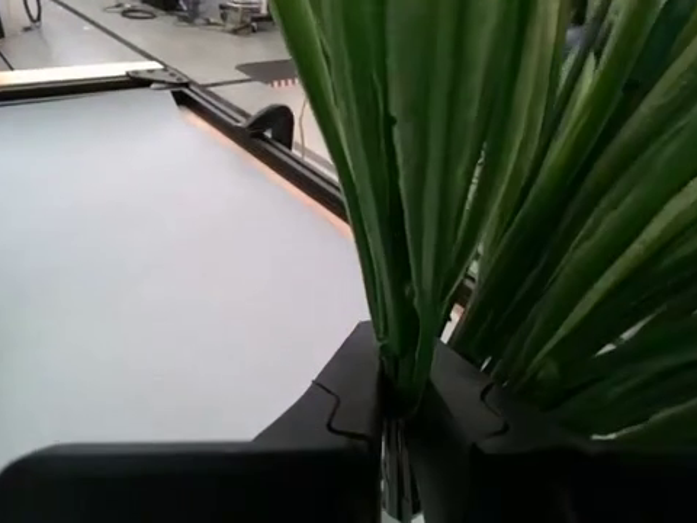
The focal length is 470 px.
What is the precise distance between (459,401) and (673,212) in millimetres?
51

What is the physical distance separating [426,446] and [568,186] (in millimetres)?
54

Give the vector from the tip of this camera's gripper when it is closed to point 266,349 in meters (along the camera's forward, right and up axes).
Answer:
(0.190, -0.062, -0.037)

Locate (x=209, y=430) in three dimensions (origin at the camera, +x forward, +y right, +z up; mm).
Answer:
(248, -74, -90)

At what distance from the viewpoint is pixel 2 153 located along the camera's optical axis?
43.4cm

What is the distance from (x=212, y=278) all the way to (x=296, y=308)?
6.9 centimetres

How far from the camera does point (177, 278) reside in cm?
34.0

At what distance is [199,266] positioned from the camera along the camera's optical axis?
1.165 feet

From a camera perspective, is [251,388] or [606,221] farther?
[251,388]

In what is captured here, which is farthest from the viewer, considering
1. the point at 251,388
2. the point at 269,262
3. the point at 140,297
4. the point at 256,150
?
the point at 256,150

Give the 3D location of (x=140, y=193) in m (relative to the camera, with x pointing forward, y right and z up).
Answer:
(0.419, -0.188, 0.061)

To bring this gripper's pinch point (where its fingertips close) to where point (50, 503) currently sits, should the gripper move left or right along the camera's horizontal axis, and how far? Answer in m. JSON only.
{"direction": "left", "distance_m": 0.032}

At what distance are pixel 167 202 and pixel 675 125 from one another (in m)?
0.402

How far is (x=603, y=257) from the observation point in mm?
86

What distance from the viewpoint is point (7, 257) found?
12.90 inches

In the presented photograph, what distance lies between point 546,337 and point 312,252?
12.14 inches

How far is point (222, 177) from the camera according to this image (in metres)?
0.467

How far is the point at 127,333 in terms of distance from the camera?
0.954ft

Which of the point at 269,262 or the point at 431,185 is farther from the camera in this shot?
the point at 269,262

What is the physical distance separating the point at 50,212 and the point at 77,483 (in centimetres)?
41.2

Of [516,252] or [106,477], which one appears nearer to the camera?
[106,477]

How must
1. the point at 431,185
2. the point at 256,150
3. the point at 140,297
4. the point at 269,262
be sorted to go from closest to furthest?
the point at 431,185 < the point at 140,297 < the point at 269,262 < the point at 256,150

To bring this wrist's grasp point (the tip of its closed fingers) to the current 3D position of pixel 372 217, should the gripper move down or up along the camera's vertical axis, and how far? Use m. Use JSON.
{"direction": "up", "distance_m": 0.027}

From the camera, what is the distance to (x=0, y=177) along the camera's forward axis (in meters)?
0.403

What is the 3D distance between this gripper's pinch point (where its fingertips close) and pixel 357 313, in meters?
0.234

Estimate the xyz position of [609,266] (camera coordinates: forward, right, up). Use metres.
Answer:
(0.087, 0.048, -0.001)

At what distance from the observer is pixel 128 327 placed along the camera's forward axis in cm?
29.5
